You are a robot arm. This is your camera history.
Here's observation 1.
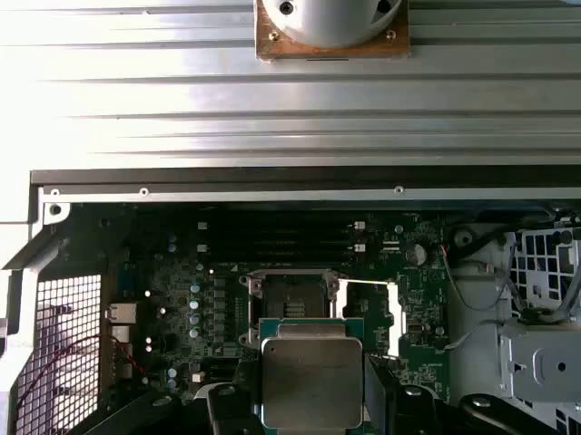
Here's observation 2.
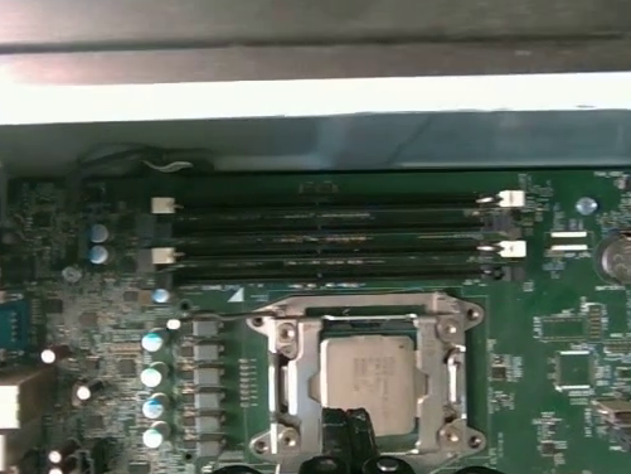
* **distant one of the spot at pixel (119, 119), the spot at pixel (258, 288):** spot at pixel (258, 288)
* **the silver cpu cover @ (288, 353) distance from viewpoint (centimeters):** 22
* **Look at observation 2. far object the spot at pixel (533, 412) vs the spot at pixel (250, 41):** spot at pixel (533, 412)
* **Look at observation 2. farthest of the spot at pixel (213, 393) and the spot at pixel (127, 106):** spot at pixel (213, 393)
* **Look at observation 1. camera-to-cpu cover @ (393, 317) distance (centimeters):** 29
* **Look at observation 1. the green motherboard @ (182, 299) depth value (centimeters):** 34
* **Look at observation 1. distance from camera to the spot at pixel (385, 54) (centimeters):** 37
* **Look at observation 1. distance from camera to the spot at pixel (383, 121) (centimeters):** 36
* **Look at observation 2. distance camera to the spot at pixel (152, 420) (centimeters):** 22
